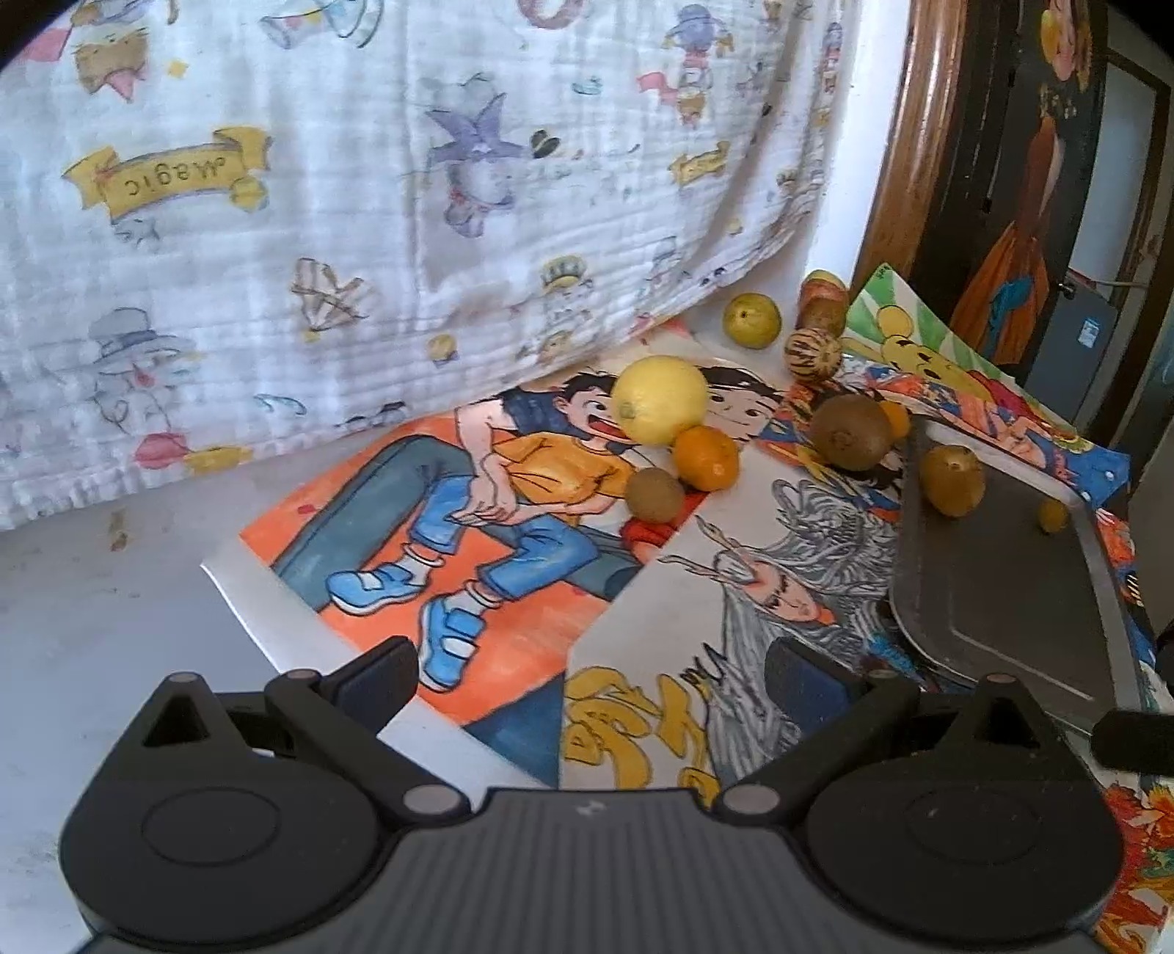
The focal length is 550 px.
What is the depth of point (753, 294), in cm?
47.1
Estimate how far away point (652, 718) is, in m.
0.178
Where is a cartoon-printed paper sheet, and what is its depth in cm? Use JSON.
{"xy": [483, 534], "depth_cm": 24.4}
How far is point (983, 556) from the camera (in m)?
0.292
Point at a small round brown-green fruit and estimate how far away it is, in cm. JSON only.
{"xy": [850, 432], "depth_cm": 31.9}
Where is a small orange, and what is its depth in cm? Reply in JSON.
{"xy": [706, 465], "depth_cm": 29.0}
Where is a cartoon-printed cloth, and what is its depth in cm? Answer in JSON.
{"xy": [283, 223], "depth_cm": 15.1}
